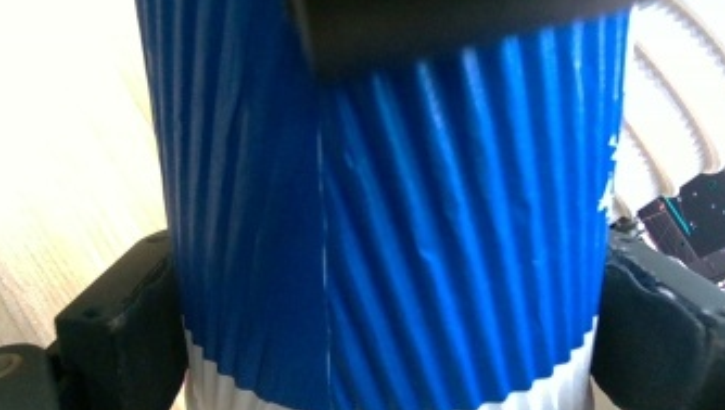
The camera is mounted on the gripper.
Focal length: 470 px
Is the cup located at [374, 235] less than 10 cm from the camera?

yes

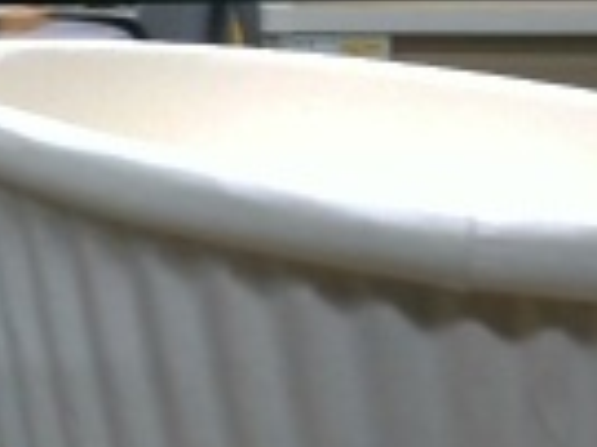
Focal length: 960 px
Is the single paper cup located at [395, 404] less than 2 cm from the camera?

no

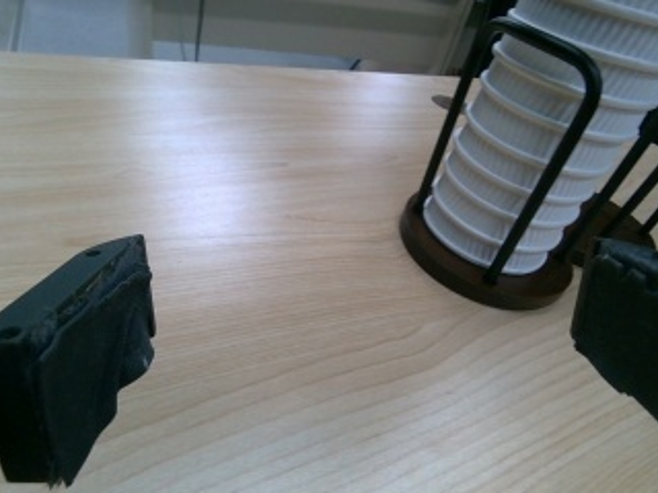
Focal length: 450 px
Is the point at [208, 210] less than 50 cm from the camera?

yes

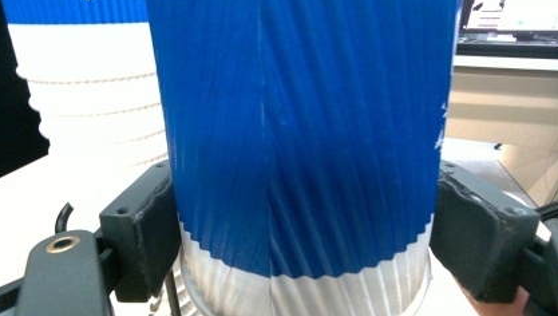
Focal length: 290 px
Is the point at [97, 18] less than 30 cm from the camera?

yes

